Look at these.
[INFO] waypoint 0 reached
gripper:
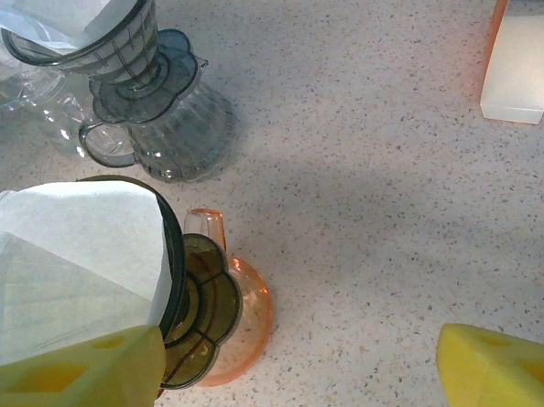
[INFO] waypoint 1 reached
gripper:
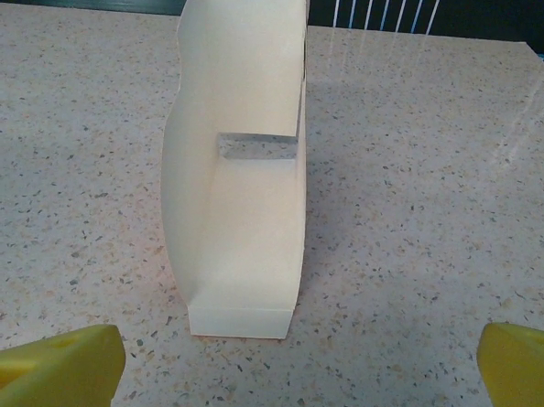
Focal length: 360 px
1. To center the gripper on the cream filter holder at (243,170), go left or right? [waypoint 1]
left
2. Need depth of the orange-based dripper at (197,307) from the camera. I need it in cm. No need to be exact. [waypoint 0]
21
